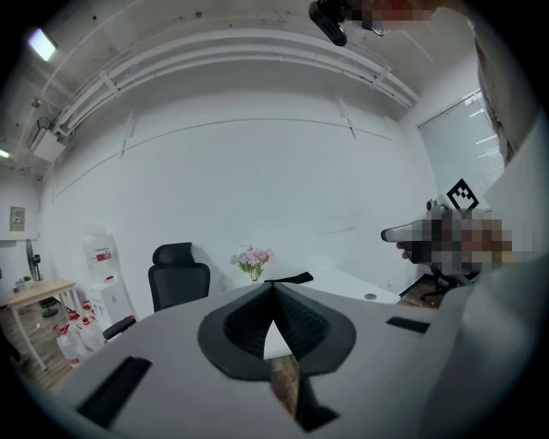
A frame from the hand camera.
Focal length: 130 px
(1) From this vantage point, how far off is the point at column 302, row 148 (inches)? Digits only.
Solution: 40.4
(2) Tell me how far into the scene the point at column 303, row 220 sits, measured from the camera. I need it in inches. Digits only.
Solution: 39.1
(3) need distance the point at column 302, row 148 to the point at column 289, row 185
I need it in inches. Digits only.
Solution: 14.6
(4) How far off is the point at column 327, row 262 from the point at column 379, row 226 (inches)? Digits only.
Solution: 27.6
